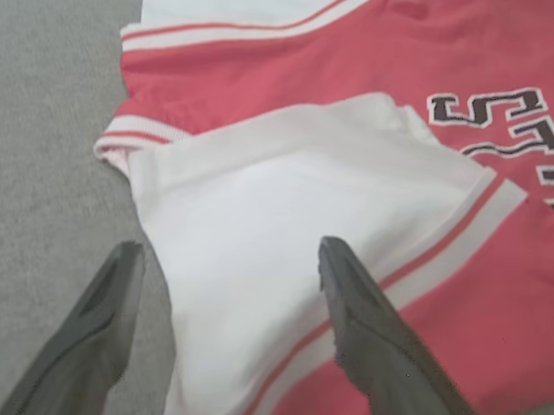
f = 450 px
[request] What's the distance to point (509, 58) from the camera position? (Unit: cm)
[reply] Point (509, 58) sits about 25.9 centimeters away.
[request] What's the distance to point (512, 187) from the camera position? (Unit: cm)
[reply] Point (512, 187) sits about 17.1 centimeters away.
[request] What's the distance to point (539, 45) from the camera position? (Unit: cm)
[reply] Point (539, 45) sits about 27.4 centimeters away.
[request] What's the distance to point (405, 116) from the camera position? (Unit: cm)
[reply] Point (405, 116) sits about 20.4 centimeters away.
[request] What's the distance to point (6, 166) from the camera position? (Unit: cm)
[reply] Point (6, 166) sits about 16.8 centimeters away.
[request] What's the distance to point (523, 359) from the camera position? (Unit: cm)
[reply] Point (523, 359) sits about 14.4 centimeters away.
